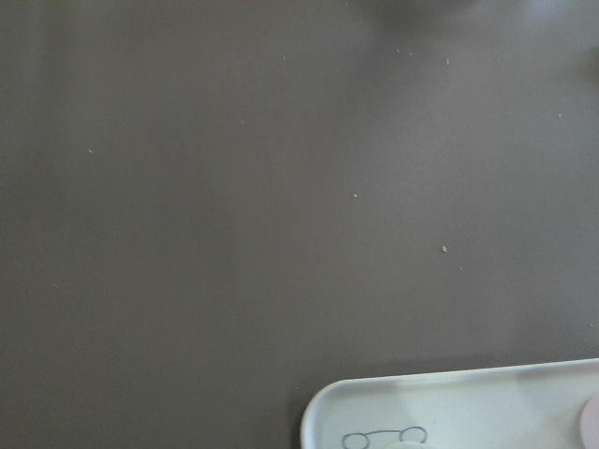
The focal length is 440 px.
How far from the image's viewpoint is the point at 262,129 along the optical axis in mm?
312

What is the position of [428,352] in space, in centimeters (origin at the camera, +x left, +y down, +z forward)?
(-8.5, 8.3, 28.8)

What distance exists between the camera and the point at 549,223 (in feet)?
1.064

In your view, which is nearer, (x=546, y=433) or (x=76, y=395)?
(x=76, y=395)

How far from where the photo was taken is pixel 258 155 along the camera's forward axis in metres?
0.306

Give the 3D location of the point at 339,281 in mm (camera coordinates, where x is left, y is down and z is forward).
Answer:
(-26, 36, 292)

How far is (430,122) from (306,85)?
98 mm

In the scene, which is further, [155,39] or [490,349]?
[155,39]

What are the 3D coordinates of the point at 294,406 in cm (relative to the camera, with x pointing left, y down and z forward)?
(0.3, 11.1, 26.9)

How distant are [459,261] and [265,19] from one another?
0.760 feet

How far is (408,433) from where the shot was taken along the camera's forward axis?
0.273m

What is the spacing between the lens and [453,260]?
1.006 feet

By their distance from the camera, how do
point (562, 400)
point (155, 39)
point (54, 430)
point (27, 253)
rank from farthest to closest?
point (155, 39) → point (562, 400) → point (27, 253) → point (54, 430)

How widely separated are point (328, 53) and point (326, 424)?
263mm

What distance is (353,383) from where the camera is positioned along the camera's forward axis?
0.275m

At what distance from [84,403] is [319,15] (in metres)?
0.317

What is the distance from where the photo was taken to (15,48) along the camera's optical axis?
301 mm

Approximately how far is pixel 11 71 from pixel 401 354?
326 millimetres

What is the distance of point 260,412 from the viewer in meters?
0.265

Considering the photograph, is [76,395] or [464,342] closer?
[76,395]

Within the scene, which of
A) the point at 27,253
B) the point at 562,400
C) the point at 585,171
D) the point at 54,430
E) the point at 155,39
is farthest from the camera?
the point at 585,171

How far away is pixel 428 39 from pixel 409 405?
276 millimetres

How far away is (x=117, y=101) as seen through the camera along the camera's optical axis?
30.2 cm
